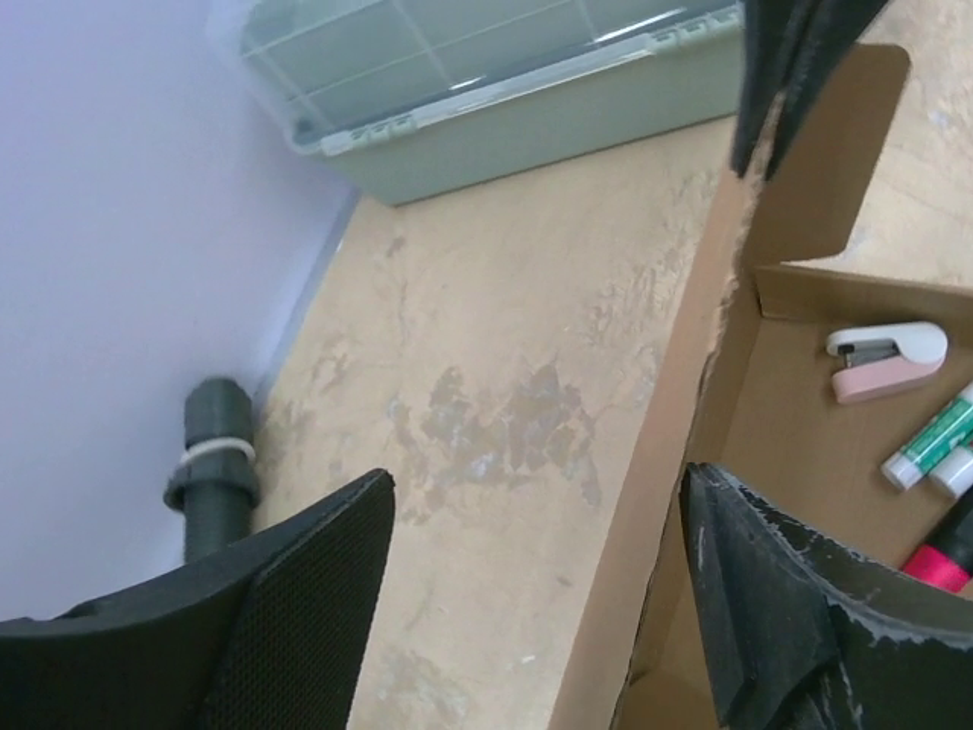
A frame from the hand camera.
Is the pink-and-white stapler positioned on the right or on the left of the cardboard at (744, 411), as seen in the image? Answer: right
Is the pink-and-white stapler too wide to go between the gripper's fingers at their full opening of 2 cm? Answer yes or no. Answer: yes
